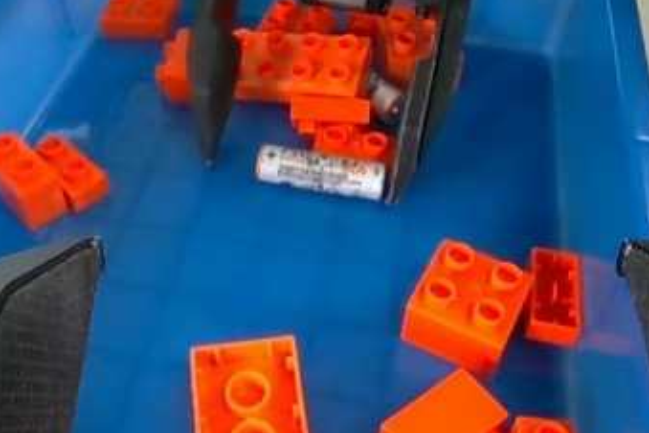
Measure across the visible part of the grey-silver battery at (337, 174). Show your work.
Real size ~ 4.4 cm
Edge pixels: (256, 161), (383, 182)
Apparent size = sqrt((383 - 256)**2 + (182 - 161)**2) = 129 px
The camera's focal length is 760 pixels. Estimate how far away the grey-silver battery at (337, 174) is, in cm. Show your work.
Depth = focal length * real size / apparent size = 760 * 4.4 / 129 = 25.9 cm
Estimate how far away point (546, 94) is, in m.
0.302
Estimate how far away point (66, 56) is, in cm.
30.8
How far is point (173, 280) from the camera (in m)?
0.239
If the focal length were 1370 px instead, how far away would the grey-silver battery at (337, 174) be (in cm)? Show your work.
Depth = focal length * real size / apparent size = 1370 * 4.4 / 129 = 46.7 cm
